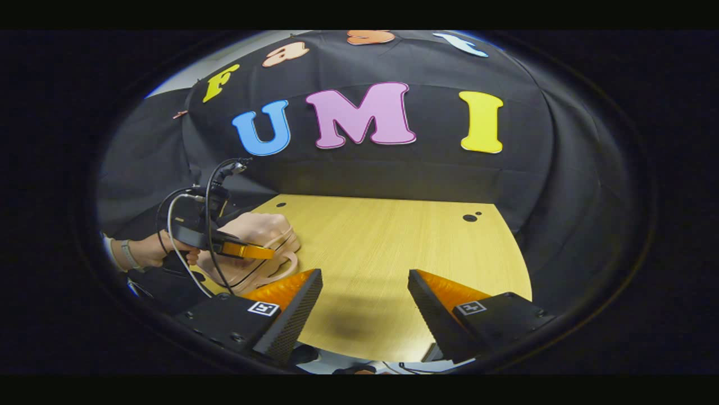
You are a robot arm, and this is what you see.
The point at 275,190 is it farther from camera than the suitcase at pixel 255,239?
Yes

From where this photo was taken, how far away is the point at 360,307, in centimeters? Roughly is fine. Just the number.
30

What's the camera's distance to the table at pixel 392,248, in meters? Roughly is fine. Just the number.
0.47

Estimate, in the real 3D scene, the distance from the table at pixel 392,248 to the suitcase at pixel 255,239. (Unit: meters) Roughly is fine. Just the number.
0.36

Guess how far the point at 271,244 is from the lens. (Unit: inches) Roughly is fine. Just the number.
15

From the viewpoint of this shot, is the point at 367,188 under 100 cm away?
Yes

